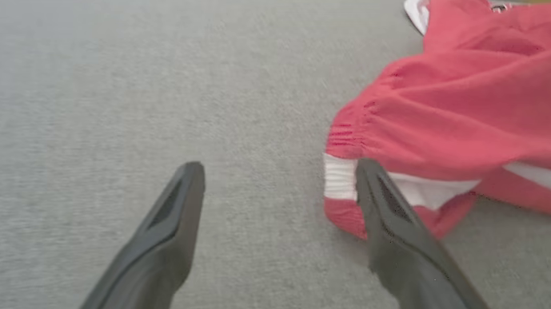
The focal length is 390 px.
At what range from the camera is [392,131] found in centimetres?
16.9

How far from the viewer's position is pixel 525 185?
0.197m

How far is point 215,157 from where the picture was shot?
0.719ft

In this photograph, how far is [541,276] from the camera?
0.632ft

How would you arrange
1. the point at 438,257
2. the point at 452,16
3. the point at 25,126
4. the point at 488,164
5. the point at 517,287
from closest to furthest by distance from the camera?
the point at 438,257 < the point at 488,164 < the point at 517,287 < the point at 25,126 < the point at 452,16

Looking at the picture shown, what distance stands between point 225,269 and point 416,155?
0.097 m

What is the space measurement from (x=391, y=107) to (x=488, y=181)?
0.224ft

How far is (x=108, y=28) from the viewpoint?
0.319 metres

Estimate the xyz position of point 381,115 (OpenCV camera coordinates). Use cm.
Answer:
(4.7, -1.7, 17.3)

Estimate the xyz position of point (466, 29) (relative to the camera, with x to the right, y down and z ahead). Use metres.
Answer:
(0.118, -0.077, 0.235)

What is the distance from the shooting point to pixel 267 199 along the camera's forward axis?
0.204 m

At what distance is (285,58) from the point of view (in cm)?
30.0

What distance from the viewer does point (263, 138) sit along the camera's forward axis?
0.233 m

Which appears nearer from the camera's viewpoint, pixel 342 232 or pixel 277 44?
pixel 342 232

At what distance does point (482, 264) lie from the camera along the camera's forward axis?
0.193 m

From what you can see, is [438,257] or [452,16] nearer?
[438,257]

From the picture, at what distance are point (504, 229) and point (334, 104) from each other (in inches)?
4.84

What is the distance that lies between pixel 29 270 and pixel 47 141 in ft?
0.259

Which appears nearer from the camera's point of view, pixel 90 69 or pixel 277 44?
pixel 90 69

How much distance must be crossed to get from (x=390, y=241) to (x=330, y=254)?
11.2cm

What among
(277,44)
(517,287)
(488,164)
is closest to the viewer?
(488,164)

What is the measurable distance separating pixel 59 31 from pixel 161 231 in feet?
0.970

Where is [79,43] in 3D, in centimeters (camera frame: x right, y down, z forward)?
(-15.0, -8.5, 29.5)
